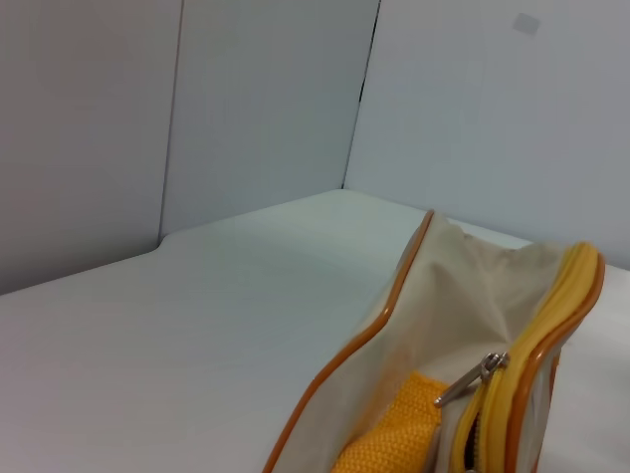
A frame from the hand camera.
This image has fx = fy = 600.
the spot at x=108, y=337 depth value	15 inches
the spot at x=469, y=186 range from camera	34 inches
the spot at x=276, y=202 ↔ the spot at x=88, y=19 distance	14 inches
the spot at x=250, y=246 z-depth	24 inches
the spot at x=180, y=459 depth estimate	11 inches
